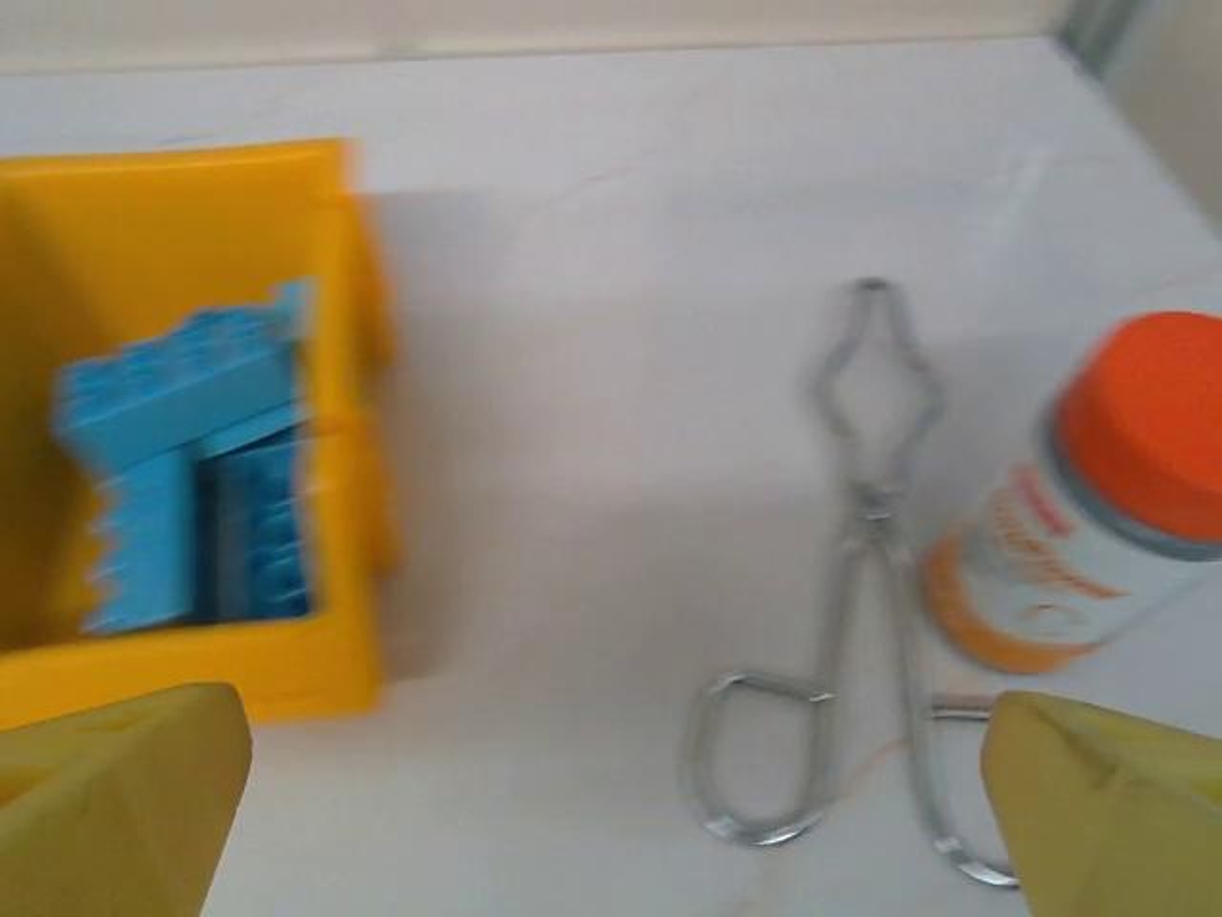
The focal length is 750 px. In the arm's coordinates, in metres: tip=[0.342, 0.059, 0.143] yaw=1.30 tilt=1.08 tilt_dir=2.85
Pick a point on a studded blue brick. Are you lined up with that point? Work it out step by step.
Studded blue brick: at (146, 526)
Where the gripper would land if lowered vertically: (601, 863)
Error right in the image ≈ -0.135 m
Error up in the image ≈ 0.081 m
Image right, in the arm's axes = (cos(yaw), sin(yaw)) = (cos(1.30), sin(1.30)) = (0.267, 0.964)
Image up, in the arm's axes = (-sin(yaw), cos(yaw)) = (-0.964, 0.267)
Move = error right * image right + error up * image up = -0.135 * (0.267, 0.964) + 0.081 * (-0.964, 0.267) = (-0.114, -0.109) m
New position = tip + move = (0.342, 0.059) + (-0.114, -0.109) = (0.228, -0.050) m
Distance to move = sqrt((-0.114)^2 + (-0.109)^2) = 0.158 m
Lined up (within 0.02 m)? 0.158 >= 0.02, so no
